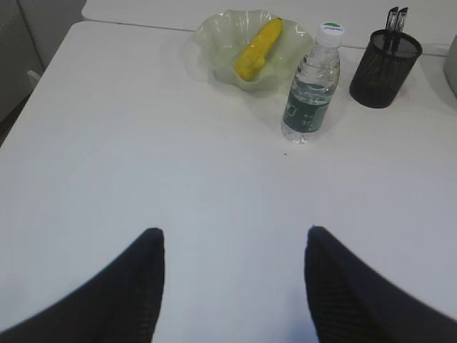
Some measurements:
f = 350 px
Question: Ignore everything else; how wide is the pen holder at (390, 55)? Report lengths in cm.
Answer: Approx. 7.5 cm

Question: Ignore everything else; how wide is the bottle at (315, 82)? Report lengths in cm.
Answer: Approx. 5.5 cm

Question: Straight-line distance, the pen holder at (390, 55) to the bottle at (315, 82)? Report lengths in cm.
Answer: Approx. 16.9 cm

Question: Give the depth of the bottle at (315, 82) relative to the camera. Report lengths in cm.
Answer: Approx. 45.9 cm

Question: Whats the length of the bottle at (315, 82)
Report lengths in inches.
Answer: Approx. 7.0 in

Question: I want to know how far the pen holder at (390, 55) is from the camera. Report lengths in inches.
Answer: Approx. 21.3 in

